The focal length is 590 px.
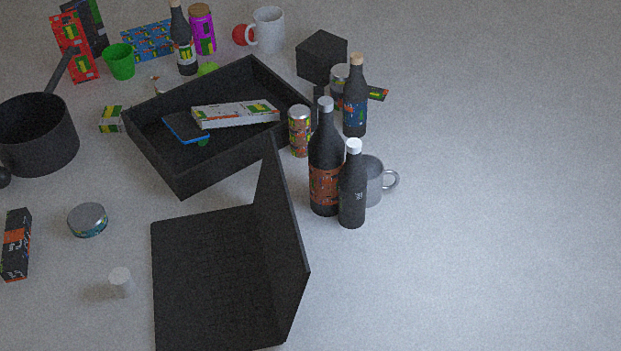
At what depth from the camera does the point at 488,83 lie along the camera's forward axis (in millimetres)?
1623

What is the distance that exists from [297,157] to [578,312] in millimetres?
687

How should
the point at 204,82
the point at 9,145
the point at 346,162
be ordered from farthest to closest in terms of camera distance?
the point at 204,82, the point at 9,145, the point at 346,162

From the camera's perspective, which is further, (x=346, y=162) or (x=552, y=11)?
(x=552, y=11)

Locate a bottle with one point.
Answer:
(182,39)

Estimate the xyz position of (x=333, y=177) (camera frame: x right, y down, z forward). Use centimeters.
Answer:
(4.7, 0.4, 122.3)

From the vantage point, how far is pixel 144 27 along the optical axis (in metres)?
1.818

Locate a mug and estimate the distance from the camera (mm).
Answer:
(268, 32), 1704 mm

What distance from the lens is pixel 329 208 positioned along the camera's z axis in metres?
1.292

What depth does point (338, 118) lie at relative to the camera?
5.060 feet

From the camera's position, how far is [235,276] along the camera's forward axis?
1194 millimetres

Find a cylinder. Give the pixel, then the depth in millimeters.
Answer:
(121,282), 1143 millimeters

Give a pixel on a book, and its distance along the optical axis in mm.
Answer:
(149,40), 1763 mm

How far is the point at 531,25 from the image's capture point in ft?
5.951

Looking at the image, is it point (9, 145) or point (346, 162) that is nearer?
point (346, 162)

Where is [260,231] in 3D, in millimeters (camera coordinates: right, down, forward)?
(-106, 120, 1252)

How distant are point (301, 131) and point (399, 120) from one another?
0.976 ft

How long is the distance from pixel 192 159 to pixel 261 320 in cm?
49.5

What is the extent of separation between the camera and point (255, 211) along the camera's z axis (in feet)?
4.285

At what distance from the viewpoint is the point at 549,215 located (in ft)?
4.263

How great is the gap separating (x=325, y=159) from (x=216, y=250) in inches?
11.92
